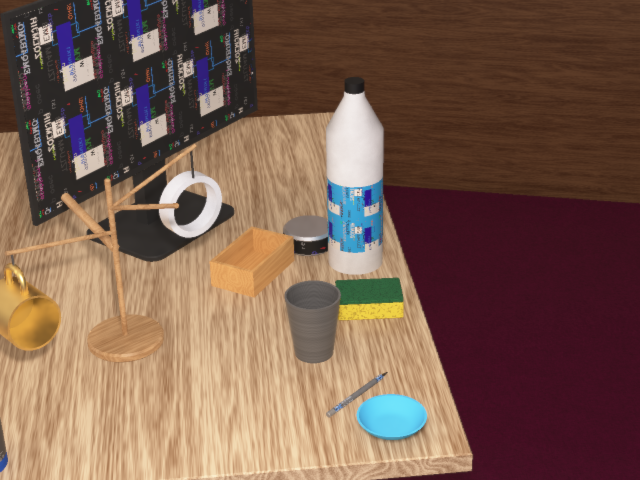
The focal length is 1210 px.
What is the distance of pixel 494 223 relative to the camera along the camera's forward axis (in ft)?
13.12

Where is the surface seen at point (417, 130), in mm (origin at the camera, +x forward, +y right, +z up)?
(4140, 335, 376)

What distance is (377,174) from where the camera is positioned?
72.63 inches

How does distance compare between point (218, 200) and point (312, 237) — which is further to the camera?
point (312, 237)

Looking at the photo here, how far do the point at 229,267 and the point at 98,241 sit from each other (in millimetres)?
283

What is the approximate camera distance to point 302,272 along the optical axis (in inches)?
75.68

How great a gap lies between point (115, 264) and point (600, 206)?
8.875 ft

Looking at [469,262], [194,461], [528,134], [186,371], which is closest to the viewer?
[194,461]

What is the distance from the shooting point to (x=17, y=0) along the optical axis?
13.794ft

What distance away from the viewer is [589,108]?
3978 mm

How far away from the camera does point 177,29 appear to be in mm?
1962

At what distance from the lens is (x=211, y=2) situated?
6.603 feet

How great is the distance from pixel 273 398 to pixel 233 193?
624mm

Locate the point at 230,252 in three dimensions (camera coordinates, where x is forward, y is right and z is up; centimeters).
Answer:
(191.2, -14.2, -2.0)

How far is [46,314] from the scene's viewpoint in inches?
64.58

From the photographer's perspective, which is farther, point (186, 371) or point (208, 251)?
point (208, 251)

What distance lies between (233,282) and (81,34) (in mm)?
438
